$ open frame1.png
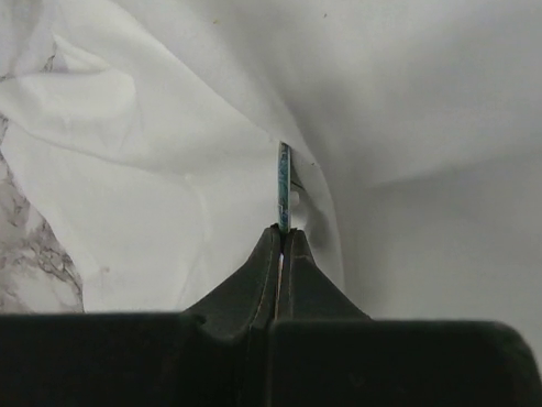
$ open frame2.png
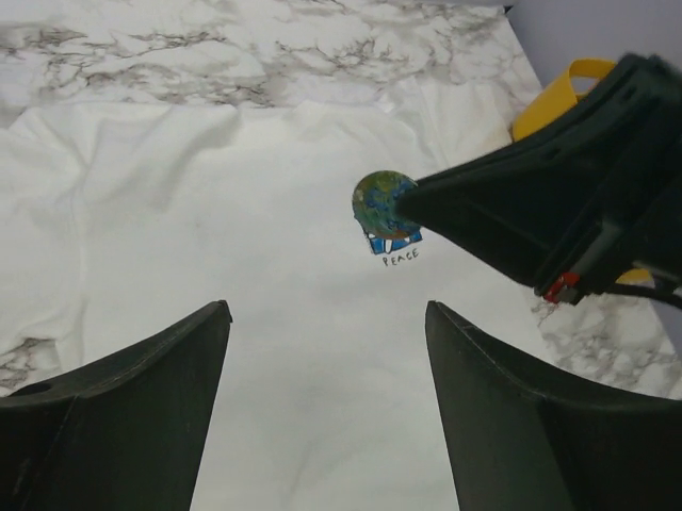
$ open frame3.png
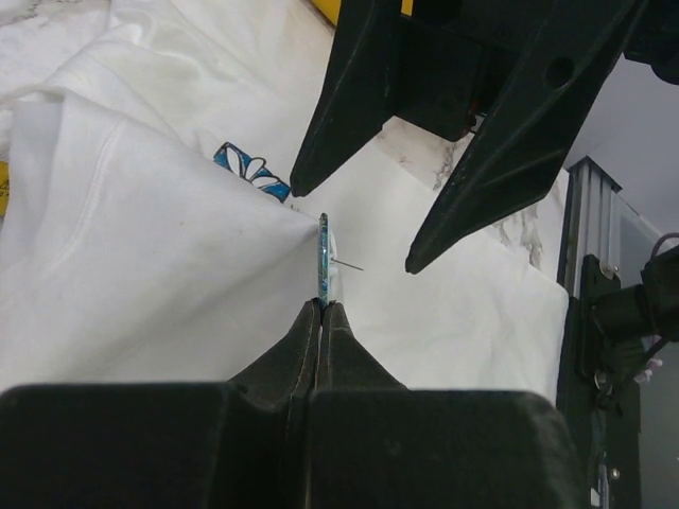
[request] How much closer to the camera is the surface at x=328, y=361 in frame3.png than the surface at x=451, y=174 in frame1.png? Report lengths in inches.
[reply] 2 inches.
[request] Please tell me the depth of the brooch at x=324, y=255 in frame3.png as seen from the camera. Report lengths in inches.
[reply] 6 inches.
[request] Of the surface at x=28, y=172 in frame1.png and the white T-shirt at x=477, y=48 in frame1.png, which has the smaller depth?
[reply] The white T-shirt at x=477, y=48 in frame1.png.
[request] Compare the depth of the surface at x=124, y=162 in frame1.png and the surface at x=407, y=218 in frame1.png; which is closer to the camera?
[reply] The surface at x=407, y=218 in frame1.png.
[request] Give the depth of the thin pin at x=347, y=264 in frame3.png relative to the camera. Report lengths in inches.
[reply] 15 inches.
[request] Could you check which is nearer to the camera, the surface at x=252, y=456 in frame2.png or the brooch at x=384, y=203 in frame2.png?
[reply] The brooch at x=384, y=203 in frame2.png.
